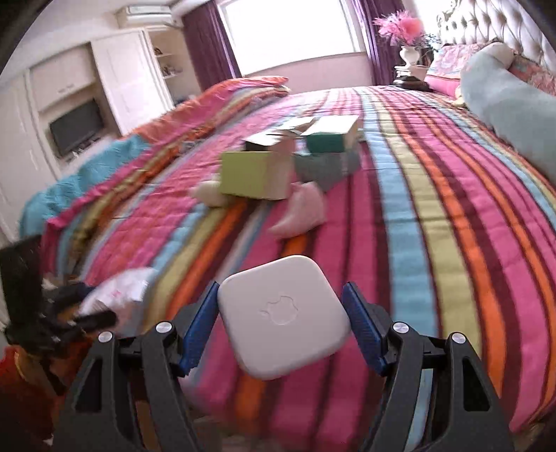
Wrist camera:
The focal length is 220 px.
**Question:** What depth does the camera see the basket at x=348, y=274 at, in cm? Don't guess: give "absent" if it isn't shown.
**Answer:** absent

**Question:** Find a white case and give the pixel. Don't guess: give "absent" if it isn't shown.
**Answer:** x=284, y=315

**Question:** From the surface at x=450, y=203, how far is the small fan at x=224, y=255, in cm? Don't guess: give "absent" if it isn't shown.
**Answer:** absent

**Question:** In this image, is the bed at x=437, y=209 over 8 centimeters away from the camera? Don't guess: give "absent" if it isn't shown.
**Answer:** Yes

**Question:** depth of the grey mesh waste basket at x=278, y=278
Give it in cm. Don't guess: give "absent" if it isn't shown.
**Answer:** absent

